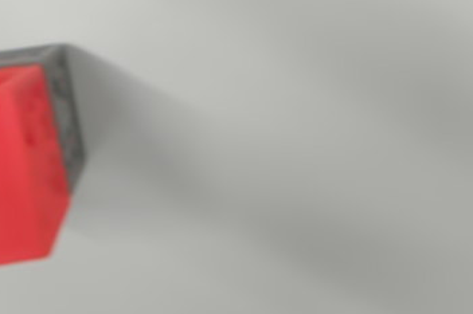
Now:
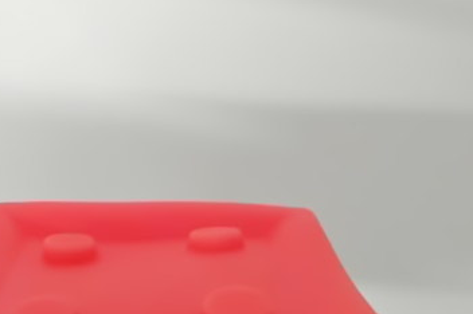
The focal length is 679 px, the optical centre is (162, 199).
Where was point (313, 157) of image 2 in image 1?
[386, 205]
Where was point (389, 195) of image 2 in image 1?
[423, 244]
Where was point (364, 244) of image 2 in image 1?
[396, 271]
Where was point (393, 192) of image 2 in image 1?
[426, 244]
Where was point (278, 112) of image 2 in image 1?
[376, 168]
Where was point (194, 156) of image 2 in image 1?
[312, 178]
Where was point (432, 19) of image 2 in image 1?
out of view
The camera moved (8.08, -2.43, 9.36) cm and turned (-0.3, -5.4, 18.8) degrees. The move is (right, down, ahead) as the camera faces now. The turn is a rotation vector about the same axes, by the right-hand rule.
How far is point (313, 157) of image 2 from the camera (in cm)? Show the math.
Match in image 1: (386, 205)
Lens distortion: small
Corrected for the turn = (386, 205) rotated by (0.3, 5.4, -18.8) degrees = (447, 116)
Parallax in x = 447 - 313 = 134 px
Pixels from centre = 447 - 162 = 285 px
Depth = (focal length · move right - pixels from centre · move ahead) / parallax = (679 · 8.08 - 285 · 9.36) / 134 = (5486.32 - 2667.6) / 134 = 2818.72 / 134 = 21.0 cm
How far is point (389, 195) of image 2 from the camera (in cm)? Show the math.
Match in image 1: (423, 244)
Lens distortion: small
Corrected for the turn = (423, 244) rotated by (0.3, 5.4, -18.8) degrees = (498, 141)
Parallax in x = 498 - 389 = 109 px
Pixels from centre = 498 - 162 = 336 px
Depth = (focal length · move right - pixels from centre · move ahead) / parallax = (679 · 8.08 - 336 · 9.36) / 109 = (5486.32 - 3144.96) / 109 = 2341.36 / 109 = 21.5 cm
